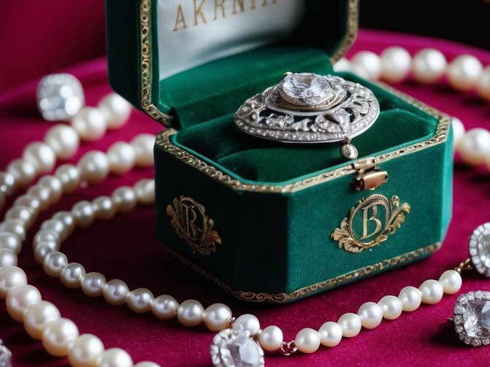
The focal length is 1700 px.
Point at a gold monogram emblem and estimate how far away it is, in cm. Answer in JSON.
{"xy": [370, 222], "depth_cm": 34.8}
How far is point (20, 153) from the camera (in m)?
0.405
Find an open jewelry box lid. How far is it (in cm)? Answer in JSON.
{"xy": [230, 9], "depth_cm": 38.2}
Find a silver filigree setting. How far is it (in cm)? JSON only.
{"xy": [309, 111], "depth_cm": 34.9}
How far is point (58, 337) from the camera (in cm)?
33.2
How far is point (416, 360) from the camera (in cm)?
33.7
